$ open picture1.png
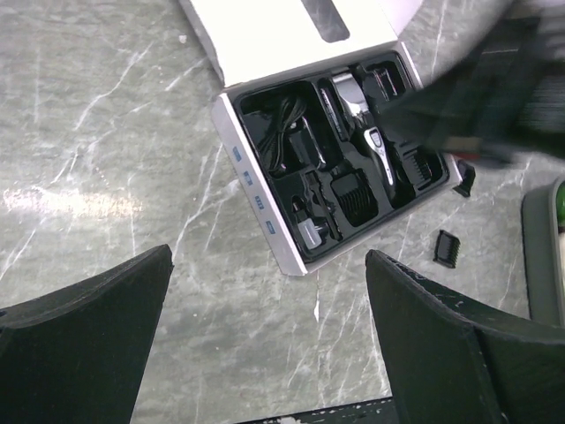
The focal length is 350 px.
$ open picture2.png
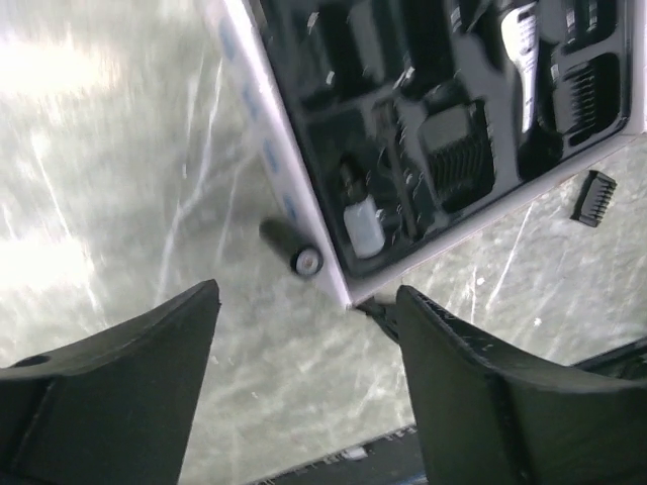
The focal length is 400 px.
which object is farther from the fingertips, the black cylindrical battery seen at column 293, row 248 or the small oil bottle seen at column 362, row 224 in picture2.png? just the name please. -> The small oil bottle
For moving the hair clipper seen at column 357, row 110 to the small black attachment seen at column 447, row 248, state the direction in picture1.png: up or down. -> Down
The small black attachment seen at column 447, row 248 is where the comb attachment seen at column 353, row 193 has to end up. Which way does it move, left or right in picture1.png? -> Right
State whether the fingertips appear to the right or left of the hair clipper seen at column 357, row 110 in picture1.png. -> Left
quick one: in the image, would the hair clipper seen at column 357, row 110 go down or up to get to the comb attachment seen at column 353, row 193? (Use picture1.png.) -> Down
